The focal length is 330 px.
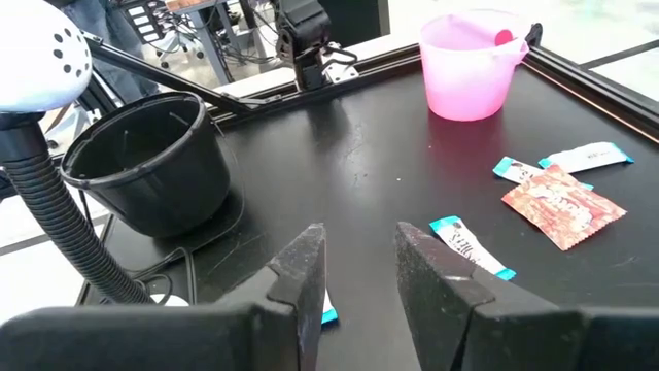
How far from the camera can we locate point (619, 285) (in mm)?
294

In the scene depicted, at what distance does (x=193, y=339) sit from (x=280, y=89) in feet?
2.166

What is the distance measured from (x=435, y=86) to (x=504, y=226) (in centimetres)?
23.0

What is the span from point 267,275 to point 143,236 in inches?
18.47

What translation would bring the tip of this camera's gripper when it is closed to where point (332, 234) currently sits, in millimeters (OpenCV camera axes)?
(-7, 43, 293)

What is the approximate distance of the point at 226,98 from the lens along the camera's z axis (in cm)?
60.6

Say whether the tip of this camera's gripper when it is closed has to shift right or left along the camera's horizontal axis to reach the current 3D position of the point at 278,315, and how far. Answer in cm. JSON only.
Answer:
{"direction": "left", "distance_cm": 1.8}

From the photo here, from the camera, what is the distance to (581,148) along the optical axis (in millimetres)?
405

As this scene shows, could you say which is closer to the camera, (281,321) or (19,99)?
(281,321)

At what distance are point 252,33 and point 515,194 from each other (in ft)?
10.105

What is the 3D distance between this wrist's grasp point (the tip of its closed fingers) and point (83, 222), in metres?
0.192

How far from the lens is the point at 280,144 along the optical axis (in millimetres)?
556

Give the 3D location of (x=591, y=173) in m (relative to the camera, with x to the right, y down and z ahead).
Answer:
(0.307, -0.011, 0.386)

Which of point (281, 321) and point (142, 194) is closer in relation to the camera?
point (281, 321)

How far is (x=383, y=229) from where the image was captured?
0.391 meters

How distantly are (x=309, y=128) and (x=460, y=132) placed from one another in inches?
9.57

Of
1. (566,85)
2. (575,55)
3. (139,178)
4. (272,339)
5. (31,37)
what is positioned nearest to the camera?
(272,339)

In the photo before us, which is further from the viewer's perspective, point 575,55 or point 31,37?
point 575,55

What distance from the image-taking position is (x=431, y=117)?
0.525 metres

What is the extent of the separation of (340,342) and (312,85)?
458 mm

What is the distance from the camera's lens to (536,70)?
558 millimetres

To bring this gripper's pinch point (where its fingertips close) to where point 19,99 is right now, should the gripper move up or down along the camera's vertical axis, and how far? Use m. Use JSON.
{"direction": "up", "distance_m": 0.057}

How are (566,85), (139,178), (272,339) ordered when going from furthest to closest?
(566,85), (139,178), (272,339)

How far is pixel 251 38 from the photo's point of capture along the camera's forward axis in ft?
9.834

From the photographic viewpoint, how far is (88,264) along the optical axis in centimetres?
21.3

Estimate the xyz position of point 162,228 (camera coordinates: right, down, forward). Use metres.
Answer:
(-0.206, 0.055, 0.411)

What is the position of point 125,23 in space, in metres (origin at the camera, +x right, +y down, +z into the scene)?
(-1.054, -0.827, 1.710)
